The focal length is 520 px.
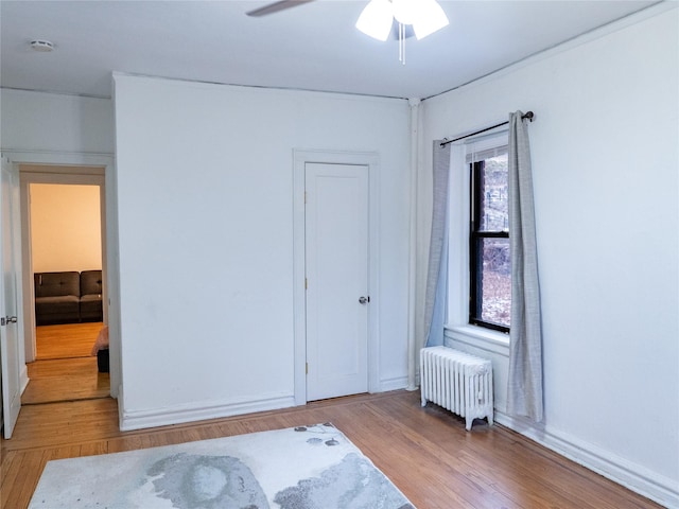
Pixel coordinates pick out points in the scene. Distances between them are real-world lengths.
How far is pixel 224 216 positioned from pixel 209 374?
124 cm

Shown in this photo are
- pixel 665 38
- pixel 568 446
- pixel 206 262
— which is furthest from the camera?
pixel 206 262

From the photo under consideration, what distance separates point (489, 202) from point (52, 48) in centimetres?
326

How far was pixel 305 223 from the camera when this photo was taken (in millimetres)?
4289

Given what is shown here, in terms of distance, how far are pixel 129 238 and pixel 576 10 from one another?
320cm

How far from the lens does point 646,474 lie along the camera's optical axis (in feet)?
9.12

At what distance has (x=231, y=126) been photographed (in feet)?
13.2

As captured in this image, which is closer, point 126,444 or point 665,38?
point 665,38

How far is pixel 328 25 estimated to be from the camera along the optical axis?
9.51 feet

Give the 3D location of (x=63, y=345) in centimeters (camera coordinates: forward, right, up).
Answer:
(669, -357, -117)

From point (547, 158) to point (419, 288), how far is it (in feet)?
5.68

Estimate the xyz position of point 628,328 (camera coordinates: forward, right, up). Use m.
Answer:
(2.88, 1.61, -0.41)

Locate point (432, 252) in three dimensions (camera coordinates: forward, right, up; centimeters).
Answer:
(432, 77, 1)

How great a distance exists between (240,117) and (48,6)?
63.1 inches

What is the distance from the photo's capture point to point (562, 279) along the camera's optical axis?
330 centimetres

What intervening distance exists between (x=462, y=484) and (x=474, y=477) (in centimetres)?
12

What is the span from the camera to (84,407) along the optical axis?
4289 mm

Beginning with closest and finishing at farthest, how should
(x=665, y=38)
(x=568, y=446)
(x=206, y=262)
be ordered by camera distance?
(x=665, y=38) < (x=568, y=446) < (x=206, y=262)

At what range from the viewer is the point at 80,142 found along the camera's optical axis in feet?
14.1

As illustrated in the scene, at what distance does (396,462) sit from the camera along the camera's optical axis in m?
3.23

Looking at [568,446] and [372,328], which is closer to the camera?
[568,446]

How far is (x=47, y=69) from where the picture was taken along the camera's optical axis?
143 inches

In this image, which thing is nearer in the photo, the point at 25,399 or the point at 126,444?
the point at 126,444
